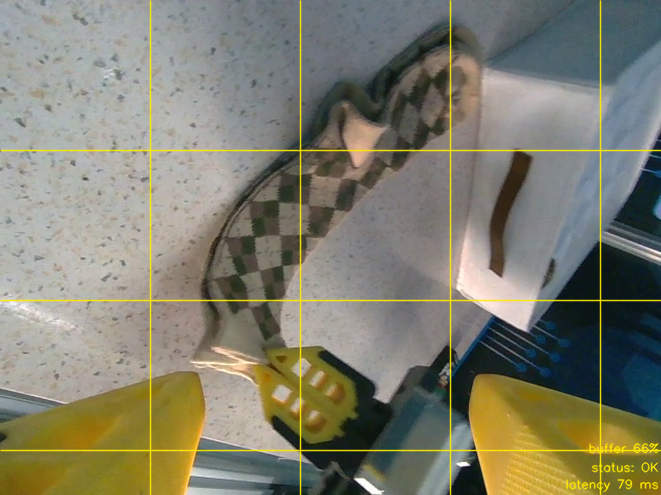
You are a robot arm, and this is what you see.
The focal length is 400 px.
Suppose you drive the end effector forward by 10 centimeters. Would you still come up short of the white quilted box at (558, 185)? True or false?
True.
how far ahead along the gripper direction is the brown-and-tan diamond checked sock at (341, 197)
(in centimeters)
Approx. 21 centimeters.
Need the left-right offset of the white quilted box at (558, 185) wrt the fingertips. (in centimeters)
Right by 20 centimeters.
